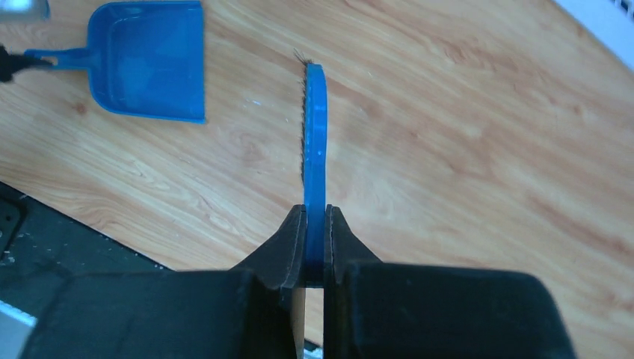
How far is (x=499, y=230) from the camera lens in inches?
14.05

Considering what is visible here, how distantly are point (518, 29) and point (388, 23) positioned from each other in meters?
0.143

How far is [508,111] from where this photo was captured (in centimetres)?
35.1

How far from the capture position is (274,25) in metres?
0.350

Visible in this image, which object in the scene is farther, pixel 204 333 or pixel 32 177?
pixel 32 177

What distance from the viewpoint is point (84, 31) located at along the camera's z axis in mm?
352

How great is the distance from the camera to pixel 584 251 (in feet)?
1.170

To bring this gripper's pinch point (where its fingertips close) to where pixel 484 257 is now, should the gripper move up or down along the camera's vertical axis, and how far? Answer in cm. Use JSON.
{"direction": "down", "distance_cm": 7.2}

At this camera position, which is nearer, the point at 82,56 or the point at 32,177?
the point at 82,56

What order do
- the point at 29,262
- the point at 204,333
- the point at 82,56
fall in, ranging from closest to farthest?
the point at 204,333
the point at 82,56
the point at 29,262

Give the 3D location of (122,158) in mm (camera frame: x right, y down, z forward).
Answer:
(-214, -22, 358)

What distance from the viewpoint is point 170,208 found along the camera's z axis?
0.360 m

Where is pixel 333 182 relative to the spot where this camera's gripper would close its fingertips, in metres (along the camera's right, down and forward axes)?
(0.028, -0.012, 0.207)

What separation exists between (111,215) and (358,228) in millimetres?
280

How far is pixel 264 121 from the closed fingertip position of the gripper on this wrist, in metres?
0.226

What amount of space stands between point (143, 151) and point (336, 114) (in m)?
0.219

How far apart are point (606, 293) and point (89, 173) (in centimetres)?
59.9

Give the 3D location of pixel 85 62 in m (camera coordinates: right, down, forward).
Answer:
(-0.243, -0.122, 0.337)

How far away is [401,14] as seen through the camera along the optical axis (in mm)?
348

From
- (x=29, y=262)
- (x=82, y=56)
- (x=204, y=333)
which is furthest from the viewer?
(x=29, y=262)

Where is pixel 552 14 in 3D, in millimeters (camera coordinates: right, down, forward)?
(261, -178, 346)

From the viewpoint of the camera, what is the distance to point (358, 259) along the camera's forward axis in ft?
0.270

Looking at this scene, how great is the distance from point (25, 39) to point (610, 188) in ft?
2.203

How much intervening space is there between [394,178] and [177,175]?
0.794 ft

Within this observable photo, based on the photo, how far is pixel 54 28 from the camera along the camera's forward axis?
35.2 centimetres

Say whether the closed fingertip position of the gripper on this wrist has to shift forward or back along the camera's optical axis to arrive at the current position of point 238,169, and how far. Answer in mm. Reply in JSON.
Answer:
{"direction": "forward", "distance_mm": 208}
